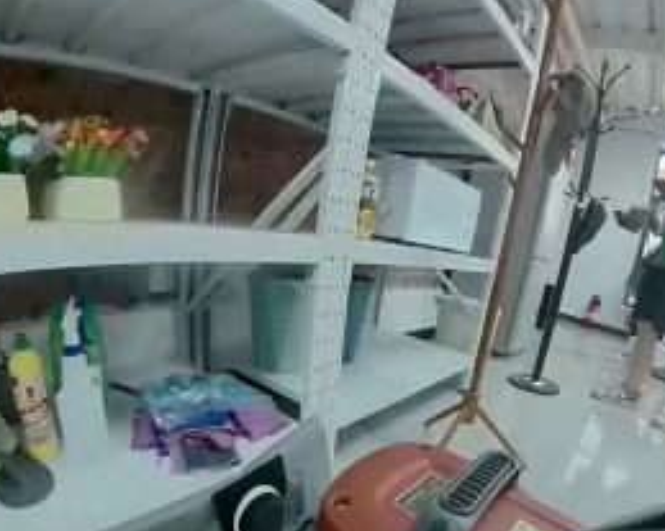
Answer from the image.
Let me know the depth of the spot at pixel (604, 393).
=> 1780mm.
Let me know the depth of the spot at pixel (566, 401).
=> 1604mm.
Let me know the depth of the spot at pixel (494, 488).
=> 223mm.
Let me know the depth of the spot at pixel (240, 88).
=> 1182mm.
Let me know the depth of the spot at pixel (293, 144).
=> 1545mm.
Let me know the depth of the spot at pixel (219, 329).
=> 1321mm.
